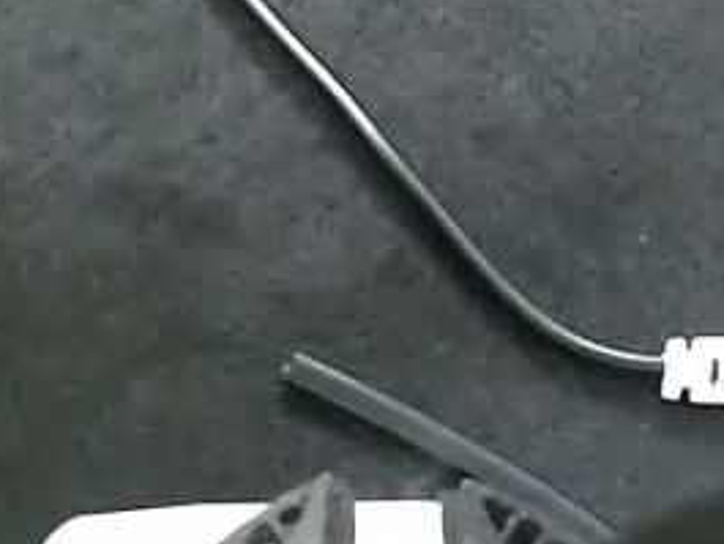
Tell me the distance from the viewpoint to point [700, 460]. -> 16.8 cm
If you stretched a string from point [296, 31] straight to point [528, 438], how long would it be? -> 7.1 cm
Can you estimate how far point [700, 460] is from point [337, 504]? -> 6.3 cm
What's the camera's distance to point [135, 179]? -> 18.0 cm
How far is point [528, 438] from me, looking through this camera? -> 16.8 cm
